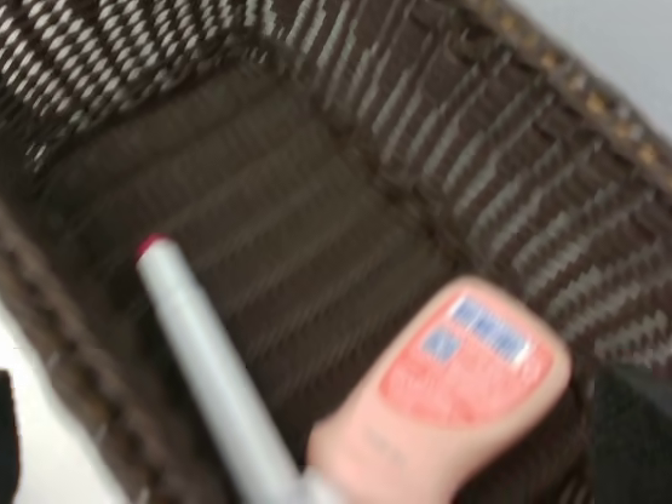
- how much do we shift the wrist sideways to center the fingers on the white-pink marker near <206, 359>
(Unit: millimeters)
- Left: 27 mm.
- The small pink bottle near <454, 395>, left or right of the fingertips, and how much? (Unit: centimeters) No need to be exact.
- Right: 6 cm.
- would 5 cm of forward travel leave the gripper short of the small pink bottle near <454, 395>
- Yes.
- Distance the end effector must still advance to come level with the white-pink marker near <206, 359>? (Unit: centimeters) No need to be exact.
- 11 cm.
